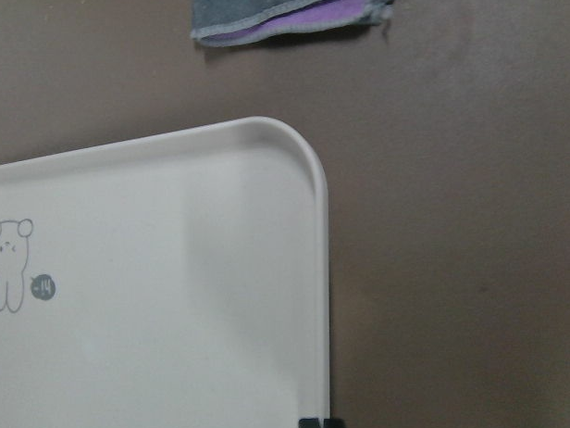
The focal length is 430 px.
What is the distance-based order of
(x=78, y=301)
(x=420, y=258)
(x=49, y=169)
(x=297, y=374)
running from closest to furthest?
(x=297, y=374) < (x=420, y=258) < (x=78, y=301) < (x=49, y=169)

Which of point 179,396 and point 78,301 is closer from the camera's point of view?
point 179,396

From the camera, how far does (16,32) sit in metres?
0.33

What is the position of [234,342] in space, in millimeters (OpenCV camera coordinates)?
(-25, 64, 214)

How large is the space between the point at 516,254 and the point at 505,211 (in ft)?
0.07

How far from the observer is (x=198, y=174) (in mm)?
232

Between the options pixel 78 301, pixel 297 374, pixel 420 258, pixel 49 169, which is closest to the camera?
pixel 297 374

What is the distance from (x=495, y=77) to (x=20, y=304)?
1.002ft

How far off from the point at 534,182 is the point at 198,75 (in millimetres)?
204

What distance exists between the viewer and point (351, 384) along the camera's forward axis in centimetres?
23.3

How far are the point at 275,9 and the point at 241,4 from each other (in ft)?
0.07

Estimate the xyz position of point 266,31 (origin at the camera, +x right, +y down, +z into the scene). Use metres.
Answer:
(-0.011, -0.107, 0.251)

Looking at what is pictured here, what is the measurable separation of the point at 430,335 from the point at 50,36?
1.084ft

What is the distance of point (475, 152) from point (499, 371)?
0.361ft

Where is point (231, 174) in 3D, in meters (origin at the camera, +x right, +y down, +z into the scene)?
(-0.028, -0.021, 0.224)

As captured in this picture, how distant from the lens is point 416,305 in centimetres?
22.6

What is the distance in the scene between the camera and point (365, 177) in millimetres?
238

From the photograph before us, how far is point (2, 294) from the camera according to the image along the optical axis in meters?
0.28

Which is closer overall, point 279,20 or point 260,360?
point 260,360

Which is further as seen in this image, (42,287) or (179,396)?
(42,287)

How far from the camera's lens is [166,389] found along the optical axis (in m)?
0.22

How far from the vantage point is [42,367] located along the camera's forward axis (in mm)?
255

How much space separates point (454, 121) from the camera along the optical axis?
0.739ft
